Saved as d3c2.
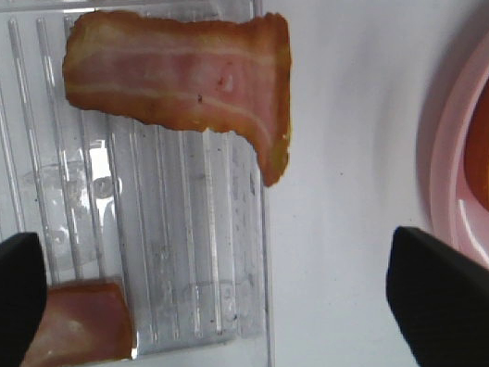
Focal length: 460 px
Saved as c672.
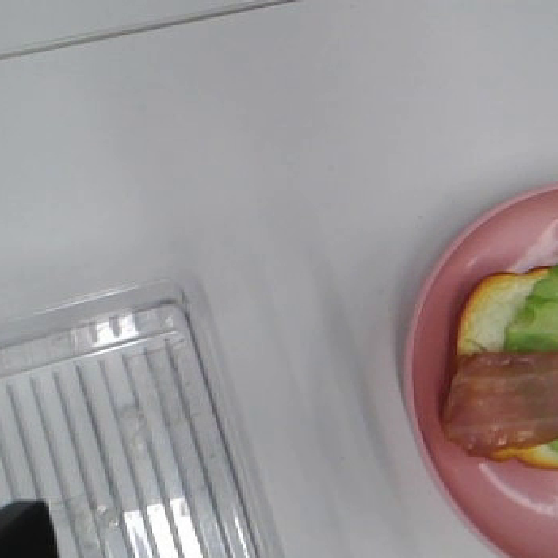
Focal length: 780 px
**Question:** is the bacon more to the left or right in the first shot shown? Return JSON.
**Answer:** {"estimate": "left"}

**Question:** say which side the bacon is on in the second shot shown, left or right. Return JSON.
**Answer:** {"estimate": "right"}

